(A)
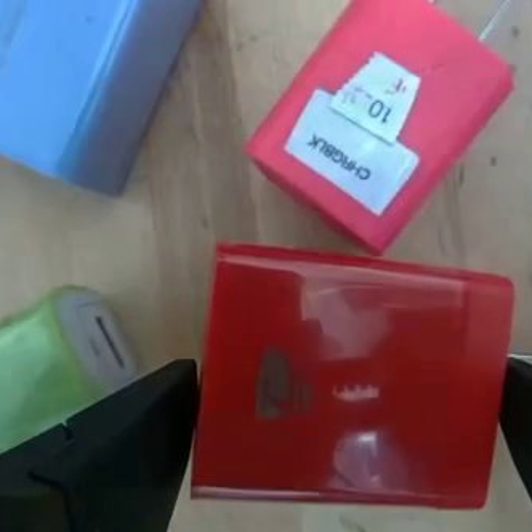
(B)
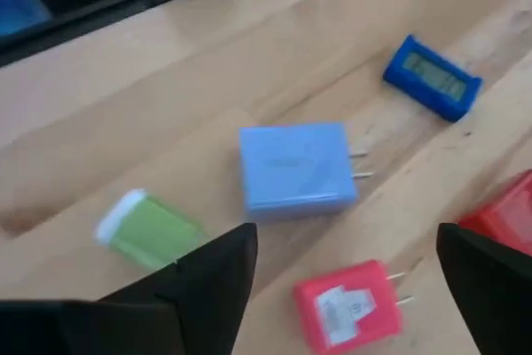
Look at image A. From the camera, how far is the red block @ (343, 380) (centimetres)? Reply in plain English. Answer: 8.6 centimetres.
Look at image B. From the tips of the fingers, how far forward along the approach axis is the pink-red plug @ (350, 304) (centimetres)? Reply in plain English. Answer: 0.8 centimetres or so.
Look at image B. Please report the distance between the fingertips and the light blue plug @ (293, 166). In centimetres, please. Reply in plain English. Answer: Approximately 5.7 centimetres.
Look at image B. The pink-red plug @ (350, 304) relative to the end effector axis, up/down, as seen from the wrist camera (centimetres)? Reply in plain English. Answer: Target offset 3.6 centimetres down.
